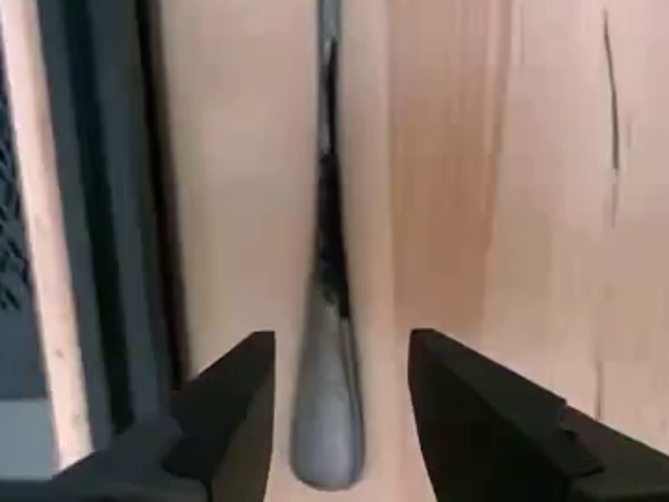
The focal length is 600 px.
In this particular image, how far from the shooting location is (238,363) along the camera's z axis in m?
0.087

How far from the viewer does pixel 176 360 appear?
5.72 inches

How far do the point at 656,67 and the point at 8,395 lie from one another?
443 mm

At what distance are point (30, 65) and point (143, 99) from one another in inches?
0.98

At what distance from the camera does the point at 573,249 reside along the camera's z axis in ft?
0.426

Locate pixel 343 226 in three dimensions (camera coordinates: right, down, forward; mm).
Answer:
(2, -5, 135)

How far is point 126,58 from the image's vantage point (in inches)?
4.85

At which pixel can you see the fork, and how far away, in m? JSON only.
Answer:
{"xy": [327, 417], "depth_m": 0.145}

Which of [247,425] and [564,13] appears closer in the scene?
[247,425]

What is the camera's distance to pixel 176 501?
45 millimetres

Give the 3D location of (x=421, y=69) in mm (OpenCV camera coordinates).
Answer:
(18, -38, 127)

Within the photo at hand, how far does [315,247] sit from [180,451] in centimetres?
7.9

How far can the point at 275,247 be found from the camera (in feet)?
0.455

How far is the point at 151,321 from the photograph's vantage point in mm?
132

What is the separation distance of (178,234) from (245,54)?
4.4cm

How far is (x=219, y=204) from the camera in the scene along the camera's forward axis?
0.139 meters

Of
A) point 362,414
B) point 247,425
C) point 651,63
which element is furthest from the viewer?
point 362,414
